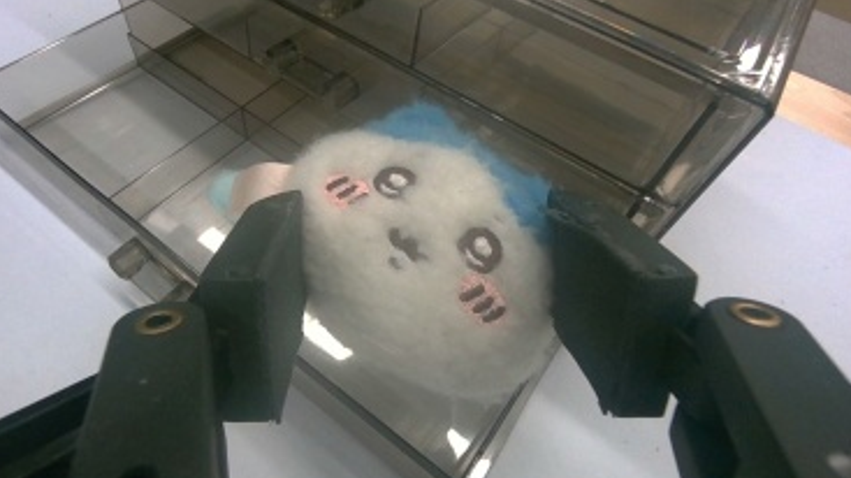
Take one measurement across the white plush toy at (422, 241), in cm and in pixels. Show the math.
True size ~ 5.8 cm
Edge pixels: (344, 133), (523, 379)
Apparent size = sqrt((523 - 344)**2 + (379 - 133)**2) = 304 px
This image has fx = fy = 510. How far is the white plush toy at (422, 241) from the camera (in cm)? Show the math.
Distance = focal length * true size / apparent size = 510 * 5.8 / 304 = 9.7 cm
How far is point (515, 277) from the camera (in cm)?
8.9
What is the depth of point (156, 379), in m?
0.058
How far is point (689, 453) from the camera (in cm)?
6.7
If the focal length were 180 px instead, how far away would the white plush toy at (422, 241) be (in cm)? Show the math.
Distance = focal length * true size / apparent size = 180 * 5.8 / 304 = 3.4 cm
